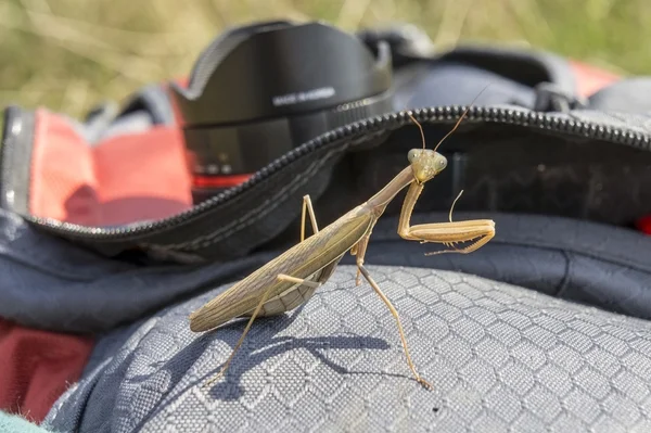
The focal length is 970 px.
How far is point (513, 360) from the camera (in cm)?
29.7
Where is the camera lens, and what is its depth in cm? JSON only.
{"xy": [275, 94], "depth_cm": 38.8}
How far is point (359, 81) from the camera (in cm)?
39.8
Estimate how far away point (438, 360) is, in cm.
29.8
